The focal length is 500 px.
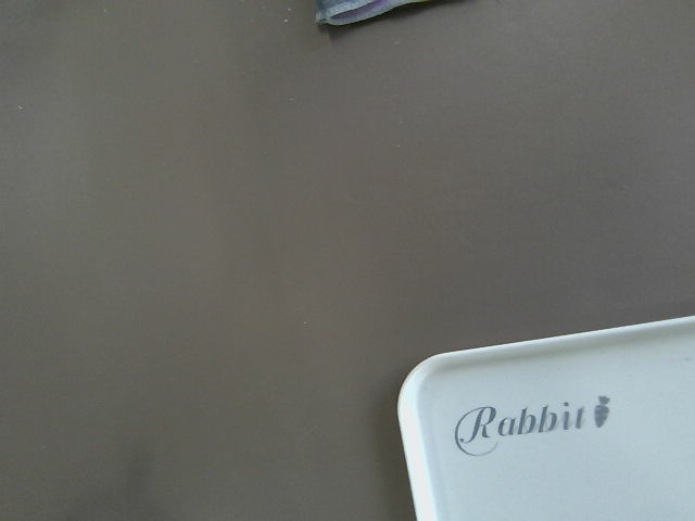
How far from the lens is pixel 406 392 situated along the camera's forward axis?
300 mm

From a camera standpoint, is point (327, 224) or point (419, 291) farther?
point (327, 224)

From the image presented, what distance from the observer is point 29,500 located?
1.327ft

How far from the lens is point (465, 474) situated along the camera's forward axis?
298mm

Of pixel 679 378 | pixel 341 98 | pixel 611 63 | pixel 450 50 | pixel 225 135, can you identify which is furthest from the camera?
pixel 225 135

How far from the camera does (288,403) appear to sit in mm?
339

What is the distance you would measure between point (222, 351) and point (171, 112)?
0.604 ft

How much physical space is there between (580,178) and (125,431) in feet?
1.185

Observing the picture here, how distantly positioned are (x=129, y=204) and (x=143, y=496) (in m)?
0.219

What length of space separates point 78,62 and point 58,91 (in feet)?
0.100

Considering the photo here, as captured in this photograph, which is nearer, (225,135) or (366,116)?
(366,116)

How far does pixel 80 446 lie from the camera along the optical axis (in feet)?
1.283

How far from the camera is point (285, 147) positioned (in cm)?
35.0

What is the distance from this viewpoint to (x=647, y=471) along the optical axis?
0.269m

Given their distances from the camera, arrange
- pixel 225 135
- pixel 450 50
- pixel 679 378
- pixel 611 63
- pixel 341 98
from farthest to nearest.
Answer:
pixel 225 135 > pixel 341 98 > pixel 450 50 > pixel 611 63 > pixel 679 378

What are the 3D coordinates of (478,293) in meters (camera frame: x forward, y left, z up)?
(0.304, -0.078, -0.021)

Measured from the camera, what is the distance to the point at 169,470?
0.365 meters

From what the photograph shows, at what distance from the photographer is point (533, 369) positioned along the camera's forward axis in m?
0.289

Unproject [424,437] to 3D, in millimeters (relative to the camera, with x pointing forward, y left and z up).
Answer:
(304, -46, -109)

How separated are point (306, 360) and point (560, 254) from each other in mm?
173

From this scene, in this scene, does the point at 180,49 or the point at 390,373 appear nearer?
the point at 390,373

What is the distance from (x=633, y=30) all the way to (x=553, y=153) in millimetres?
81

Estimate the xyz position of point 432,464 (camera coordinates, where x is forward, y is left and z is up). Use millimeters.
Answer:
(303, -51, -124)
